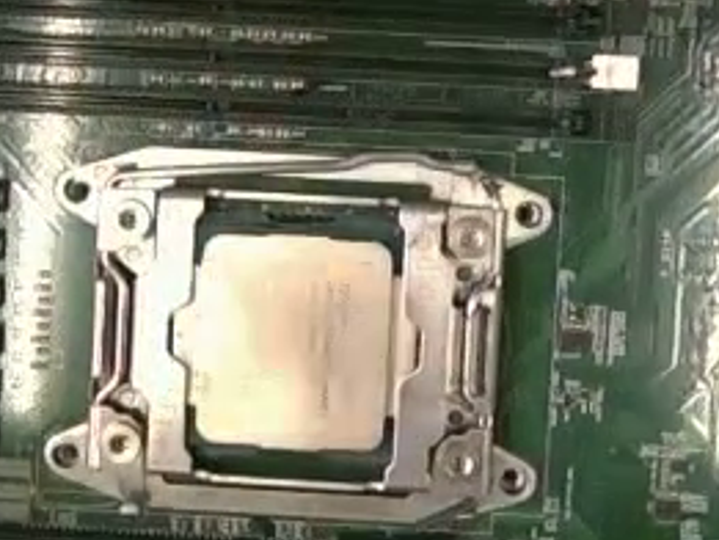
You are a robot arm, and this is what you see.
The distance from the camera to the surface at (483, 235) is 225 mm.
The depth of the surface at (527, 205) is 230 mm.
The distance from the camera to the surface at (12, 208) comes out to 229 mm.
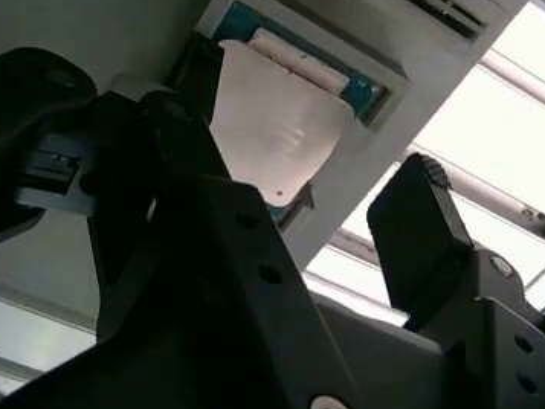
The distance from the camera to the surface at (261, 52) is 151 mm.
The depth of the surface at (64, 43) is 161 mm.
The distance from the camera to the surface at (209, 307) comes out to 80 mm.
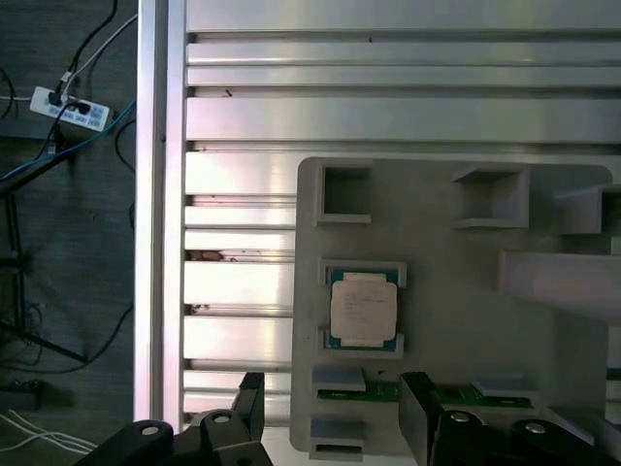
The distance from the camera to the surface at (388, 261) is 256 mm.
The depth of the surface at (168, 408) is 279 mm.
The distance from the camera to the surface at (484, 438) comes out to 104 mm.
